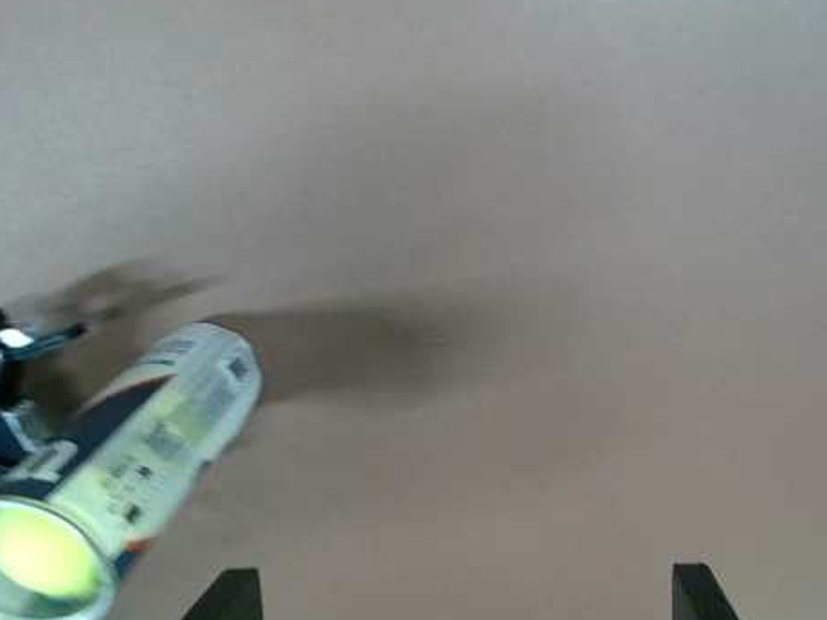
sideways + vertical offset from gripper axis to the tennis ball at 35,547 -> Go 20 cm left and 6 cm down.
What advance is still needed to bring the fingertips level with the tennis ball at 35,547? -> Estimated 14 cm.
